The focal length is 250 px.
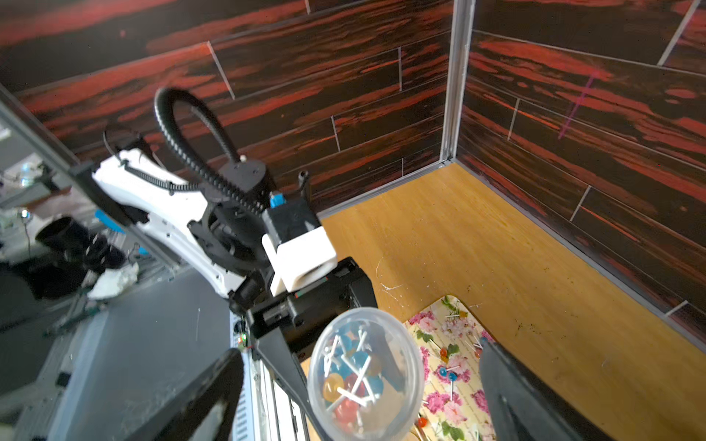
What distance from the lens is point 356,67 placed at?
66.3cm

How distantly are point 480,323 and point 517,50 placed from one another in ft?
1.933

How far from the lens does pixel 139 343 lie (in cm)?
62.3

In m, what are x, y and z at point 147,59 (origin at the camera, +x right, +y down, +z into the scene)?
(-0.427, -0.301, 0.500)

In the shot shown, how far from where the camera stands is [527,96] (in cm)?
59.3

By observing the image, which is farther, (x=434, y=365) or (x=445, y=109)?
(x=445, y=109)

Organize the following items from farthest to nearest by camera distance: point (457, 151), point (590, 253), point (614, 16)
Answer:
point (457, 151) > point (590, 253) > point (614, 16)

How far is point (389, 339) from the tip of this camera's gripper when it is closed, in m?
0.031

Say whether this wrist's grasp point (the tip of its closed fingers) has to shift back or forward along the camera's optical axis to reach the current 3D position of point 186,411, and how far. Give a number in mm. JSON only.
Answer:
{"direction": "back", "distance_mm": 26}

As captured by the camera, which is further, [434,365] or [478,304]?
[478,304]

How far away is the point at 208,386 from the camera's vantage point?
7.8 cm

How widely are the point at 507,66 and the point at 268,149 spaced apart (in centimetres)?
65.5

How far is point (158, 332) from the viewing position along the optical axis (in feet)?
2.082

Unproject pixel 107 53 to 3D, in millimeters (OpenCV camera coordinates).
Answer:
(-482, -295, 474)

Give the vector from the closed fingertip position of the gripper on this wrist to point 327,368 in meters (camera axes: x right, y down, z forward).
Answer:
(-0.015, 0.014, 0.019)

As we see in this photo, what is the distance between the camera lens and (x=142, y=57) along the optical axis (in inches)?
19.51

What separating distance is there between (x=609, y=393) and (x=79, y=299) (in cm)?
130.9

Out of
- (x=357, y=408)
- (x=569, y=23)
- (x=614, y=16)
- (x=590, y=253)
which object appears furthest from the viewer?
(x=590, y=253)

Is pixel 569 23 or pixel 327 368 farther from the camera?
pixel 569 23

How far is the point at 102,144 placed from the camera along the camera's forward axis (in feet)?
1.801

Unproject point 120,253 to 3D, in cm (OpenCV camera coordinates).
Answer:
(-79.8, 11.0, 82.9)

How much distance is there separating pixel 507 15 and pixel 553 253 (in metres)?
0.538

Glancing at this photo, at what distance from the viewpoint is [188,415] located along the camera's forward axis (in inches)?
2.76

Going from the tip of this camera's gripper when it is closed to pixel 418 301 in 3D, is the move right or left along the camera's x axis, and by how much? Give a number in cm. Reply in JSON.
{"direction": "right", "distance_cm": 14.2}

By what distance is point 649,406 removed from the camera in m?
0.399

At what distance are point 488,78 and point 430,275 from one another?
529 mm

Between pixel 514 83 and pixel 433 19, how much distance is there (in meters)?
0.271
